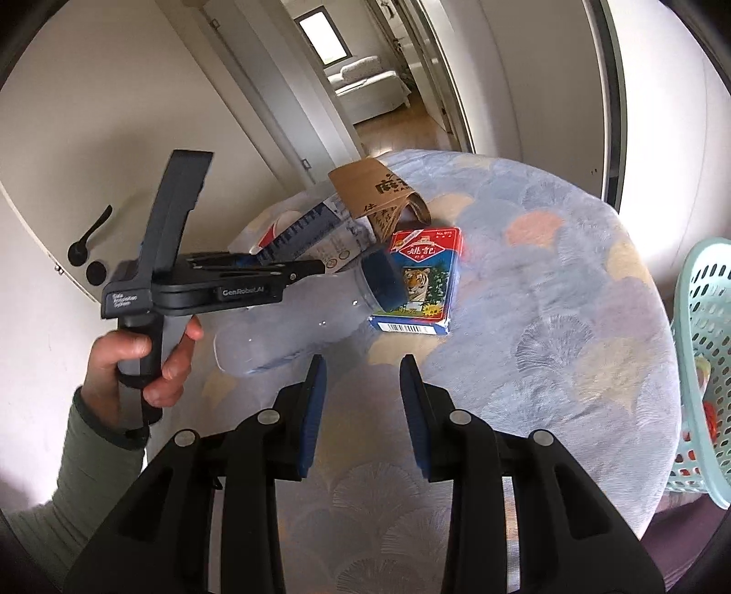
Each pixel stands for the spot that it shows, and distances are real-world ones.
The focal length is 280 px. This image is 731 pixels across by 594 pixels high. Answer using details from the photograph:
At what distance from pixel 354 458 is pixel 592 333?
177mm

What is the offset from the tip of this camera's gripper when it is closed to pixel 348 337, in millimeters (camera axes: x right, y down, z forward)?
(-14, -3, 98)

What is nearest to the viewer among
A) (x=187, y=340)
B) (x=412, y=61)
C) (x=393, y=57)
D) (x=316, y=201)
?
(x=187, y=340)

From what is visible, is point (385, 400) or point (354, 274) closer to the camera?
point (385, 400)

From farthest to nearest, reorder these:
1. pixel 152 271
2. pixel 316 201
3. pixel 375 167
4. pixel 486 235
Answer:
pixel 316 201, pixel 375 167, pixel 486 235, pixel 152 271

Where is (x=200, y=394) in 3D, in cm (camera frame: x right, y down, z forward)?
(-18.1, 10.8, 26.2)

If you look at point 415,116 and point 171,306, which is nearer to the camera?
point 171,306

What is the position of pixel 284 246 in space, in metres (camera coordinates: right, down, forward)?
(-0.072, -0.046, 0.247)

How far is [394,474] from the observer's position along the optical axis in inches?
5.81

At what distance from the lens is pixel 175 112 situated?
582 mm

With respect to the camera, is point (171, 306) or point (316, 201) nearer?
point (171, 306)

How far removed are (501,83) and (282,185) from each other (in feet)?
3.126

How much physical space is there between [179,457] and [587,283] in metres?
0.240

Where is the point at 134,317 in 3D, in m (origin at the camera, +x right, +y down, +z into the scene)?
(-0.144, 0.013, 0.132)

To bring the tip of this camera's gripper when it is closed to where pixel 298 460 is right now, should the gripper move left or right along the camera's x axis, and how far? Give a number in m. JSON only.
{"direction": "left", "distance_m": 0.019}

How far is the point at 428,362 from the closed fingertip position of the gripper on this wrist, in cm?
7.0

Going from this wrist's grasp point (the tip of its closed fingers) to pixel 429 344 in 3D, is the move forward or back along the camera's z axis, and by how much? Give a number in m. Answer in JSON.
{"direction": "forward", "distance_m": 0.063}

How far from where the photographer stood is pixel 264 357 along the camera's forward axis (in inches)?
9.25

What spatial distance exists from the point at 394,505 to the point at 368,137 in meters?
3.149

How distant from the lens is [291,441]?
74 mm

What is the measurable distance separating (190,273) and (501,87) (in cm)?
102.3

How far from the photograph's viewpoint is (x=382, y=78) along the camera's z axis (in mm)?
2633

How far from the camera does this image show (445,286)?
19.3cm

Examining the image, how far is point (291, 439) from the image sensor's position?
0.243ft

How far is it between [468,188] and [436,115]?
2568 millimetres

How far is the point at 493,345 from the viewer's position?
16.9 centimetres

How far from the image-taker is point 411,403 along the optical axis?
94 millimetres
